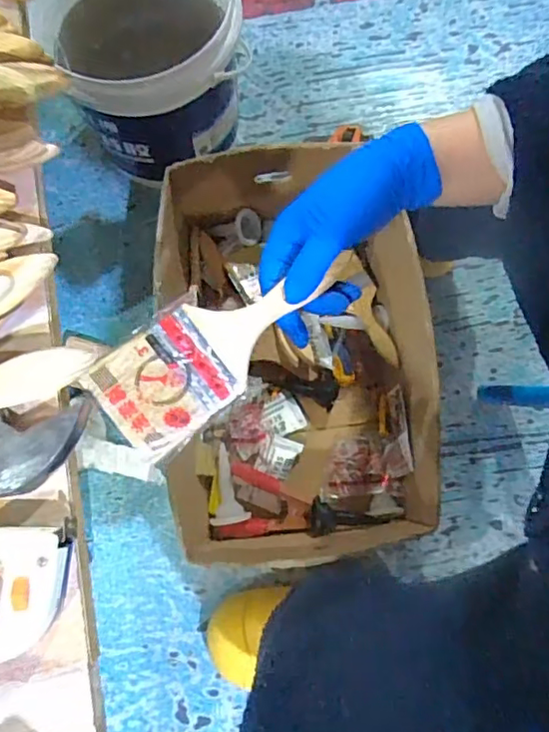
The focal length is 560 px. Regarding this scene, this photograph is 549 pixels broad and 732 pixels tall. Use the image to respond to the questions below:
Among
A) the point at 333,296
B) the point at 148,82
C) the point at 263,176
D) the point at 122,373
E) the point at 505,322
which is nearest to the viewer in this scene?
the point at 122,373

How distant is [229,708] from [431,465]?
421mm

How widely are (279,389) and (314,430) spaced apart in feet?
0.247

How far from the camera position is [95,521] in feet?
2.558

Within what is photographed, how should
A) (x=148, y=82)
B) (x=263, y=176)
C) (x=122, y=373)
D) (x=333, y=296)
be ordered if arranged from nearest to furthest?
(x=122, y=373)
(x=333, y=296)
(x=148, y=82)
(x=263, y=176)

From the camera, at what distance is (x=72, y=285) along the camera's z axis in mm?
852

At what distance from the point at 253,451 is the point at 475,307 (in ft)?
1.280

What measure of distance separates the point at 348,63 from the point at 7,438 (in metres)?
0.849

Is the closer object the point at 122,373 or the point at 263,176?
the point at 122,373

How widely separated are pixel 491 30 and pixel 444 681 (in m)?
0.989

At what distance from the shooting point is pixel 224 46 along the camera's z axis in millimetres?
639

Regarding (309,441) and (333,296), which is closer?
(333,296)

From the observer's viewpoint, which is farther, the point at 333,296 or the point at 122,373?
the point at 333,296

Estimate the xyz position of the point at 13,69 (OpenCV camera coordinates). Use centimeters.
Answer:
(-15.7, -17.9, 33.2)

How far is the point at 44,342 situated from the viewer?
360 millimetres

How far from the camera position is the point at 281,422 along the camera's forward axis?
30.78 inches

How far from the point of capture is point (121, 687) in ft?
2.441

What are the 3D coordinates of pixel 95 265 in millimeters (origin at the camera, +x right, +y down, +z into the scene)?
(-275, -157, 864)

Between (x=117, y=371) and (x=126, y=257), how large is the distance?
575 millimetres

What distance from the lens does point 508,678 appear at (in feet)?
1.121

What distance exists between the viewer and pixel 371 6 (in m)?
0.927

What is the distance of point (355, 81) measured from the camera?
904 millimetres

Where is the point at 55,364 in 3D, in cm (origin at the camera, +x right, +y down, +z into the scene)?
(-11.9, -0.2, 30.8)
